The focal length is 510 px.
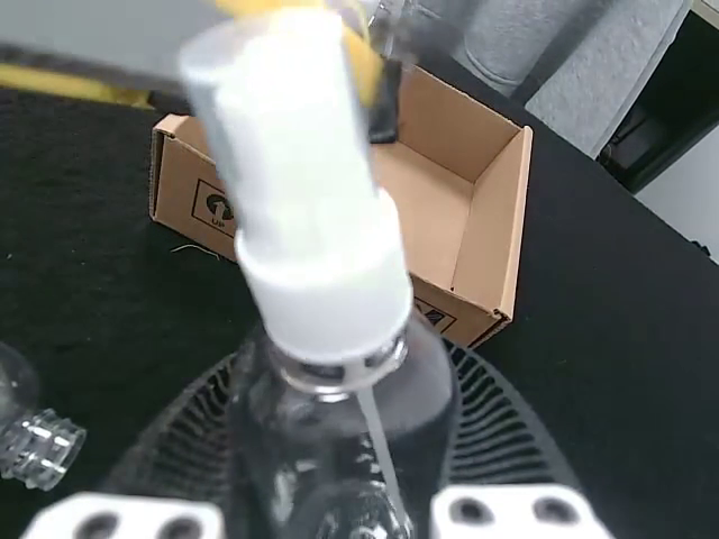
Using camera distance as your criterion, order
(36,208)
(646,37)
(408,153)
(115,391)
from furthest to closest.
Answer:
(646,37)
(408,153)
(36,208)
(115,391)

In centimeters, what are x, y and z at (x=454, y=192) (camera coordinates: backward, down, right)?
(-31.4, -4.4, 6.3)

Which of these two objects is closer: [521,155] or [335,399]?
[335,399]

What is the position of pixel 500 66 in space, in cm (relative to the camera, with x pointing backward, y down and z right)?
(-49.5, -19.1, 14.3)

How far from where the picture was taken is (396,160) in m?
0.311

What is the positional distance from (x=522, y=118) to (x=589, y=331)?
0.186 meters

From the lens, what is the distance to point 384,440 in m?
0.085

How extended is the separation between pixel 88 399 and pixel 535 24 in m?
0.471

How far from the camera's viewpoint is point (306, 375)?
0.083 metres

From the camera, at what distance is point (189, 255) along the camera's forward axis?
0.222 meters

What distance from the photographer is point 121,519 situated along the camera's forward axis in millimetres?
72

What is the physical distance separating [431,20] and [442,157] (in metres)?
0.258

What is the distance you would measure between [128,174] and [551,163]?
0.287 metres

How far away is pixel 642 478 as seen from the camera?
0.790 feet

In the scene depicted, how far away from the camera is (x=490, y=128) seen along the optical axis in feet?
0.981

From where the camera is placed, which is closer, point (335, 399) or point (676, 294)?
point (335, 399)

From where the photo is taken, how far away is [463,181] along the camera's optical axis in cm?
32.4

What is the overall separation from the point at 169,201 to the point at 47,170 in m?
0.059

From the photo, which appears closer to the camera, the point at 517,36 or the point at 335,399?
the point at 335,399

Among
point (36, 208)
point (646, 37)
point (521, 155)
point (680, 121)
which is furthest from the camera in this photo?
point (680, 121)

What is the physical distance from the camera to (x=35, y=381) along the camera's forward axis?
17.3 centimetres

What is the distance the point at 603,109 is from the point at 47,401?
0.470 m

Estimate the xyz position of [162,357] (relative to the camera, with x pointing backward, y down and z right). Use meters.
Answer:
(-0.193, 0.036, -0.072)
